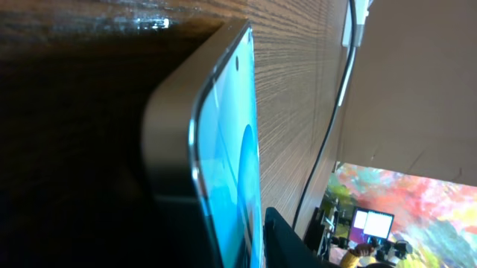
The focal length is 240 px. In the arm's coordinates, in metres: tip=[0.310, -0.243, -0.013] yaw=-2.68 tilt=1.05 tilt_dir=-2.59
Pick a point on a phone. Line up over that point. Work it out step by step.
Phone: pixel (199, 136)
Going straight down, the gripper lands at: (213, 210)
Gap right in the image ~ -0.032 m
Gap up in the image ~ 0.050 m
Image right, in the arm's axes = (cos(yaw), sin(yaw)) = (cos(-2.68), sin(-2.68)) = (-0.895, -0.445)
Image up, in the arm's axes = (-sin(yaw), cos(yaw)) = (0.445, -0.895)
Move = gap right * image right + gap up * image up = -0.032 * (-0.895, -0.445) + 0.050 * (0.445, -0.895) = (0.051, -0.031) m
Goal = tip + move = (0.310, -0.243) + (0.051, -0.031) = (0.361, -0.274) m
Length of the move = sqrt(0.051**2 + (-0.031)**2) = 0.060 m
Lined up already (within 0.02 m)? 0.060 >= 0.02, so no
